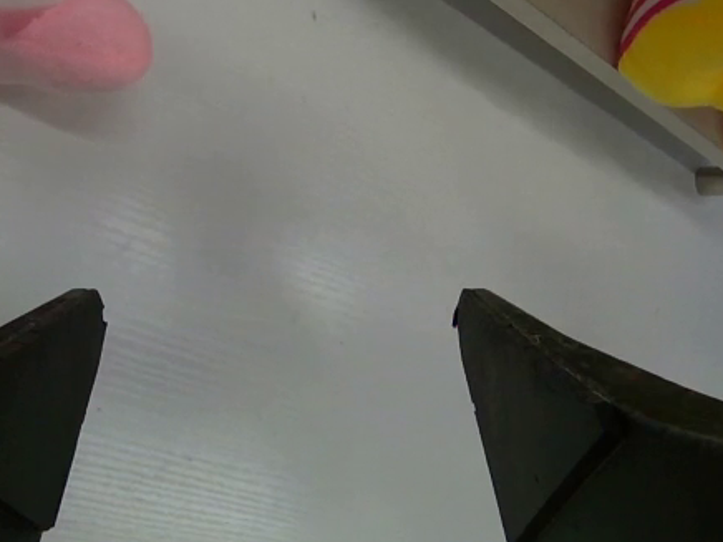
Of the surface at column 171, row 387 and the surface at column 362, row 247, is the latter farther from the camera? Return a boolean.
true
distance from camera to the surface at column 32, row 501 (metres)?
around 0.110 m
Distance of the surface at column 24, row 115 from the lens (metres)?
around 0.243 m
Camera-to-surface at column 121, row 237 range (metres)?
around 0.270 m
